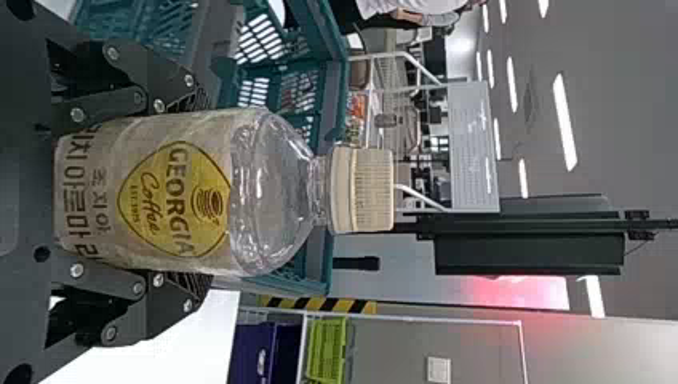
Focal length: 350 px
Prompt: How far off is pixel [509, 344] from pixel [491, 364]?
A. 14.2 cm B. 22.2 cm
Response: A. 14.2 cm

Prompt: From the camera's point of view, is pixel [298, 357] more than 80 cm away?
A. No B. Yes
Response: B. Yes

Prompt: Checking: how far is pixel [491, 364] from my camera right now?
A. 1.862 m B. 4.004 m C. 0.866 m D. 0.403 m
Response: A. 1.862 m

